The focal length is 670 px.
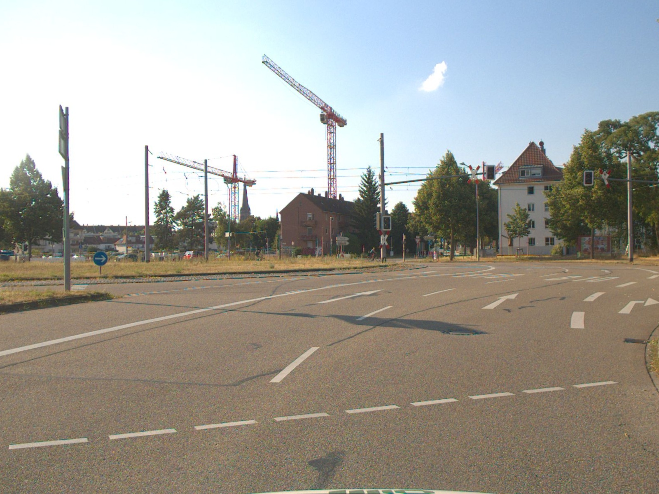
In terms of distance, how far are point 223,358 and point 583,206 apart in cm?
5483

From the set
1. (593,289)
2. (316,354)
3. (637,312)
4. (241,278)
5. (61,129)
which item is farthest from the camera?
(241,278)

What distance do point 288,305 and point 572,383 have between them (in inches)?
402

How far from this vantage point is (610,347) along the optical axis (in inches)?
388

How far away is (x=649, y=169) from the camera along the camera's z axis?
5983cm

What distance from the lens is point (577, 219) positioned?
2431 inches

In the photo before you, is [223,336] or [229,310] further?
[229,310]

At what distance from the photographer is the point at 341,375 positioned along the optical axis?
7.82 metres

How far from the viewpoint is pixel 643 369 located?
8.17 m

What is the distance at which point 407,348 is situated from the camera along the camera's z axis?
987 centimetres

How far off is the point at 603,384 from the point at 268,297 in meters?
12.9

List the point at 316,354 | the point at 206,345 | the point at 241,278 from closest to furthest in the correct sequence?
1. the point at 316,354
2. the point at 206,345
3. the point at 241,278

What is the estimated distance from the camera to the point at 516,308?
611 inches

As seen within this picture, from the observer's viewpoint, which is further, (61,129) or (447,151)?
(447,151)

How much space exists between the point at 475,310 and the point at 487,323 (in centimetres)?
266

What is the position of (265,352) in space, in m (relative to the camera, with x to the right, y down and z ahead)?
(-0.92, 1.45, 9.61)

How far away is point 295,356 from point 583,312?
819 cm

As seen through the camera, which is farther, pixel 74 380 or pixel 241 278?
pixel 241 278

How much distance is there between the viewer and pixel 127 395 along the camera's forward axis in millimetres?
6761

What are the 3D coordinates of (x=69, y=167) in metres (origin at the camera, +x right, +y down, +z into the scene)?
(-7.28, -2.13, 18.81)

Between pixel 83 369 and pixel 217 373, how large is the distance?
5.54ft

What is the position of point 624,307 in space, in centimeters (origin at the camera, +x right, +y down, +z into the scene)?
(702, 138, 1567)

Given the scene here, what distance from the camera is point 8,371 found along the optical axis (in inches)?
320
